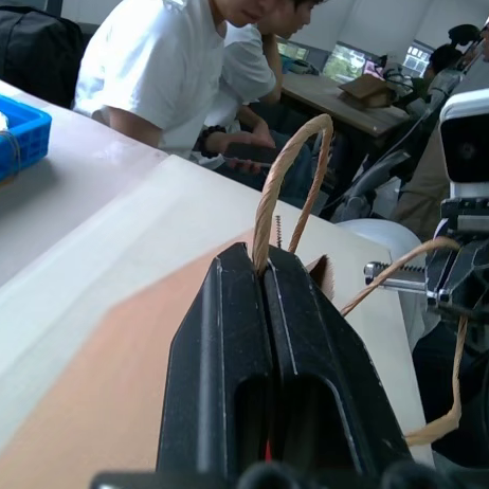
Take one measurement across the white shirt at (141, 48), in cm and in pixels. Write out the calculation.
Actual size: about 26.2 cm
Edge pixels: (99, 31), (218, 80)
Size in pixels = sqrt((218 - 99)^2 + (80 - 31)^2) = 129 px
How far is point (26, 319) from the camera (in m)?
0.327
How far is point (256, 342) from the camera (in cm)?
6.3
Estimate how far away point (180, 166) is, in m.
0.686
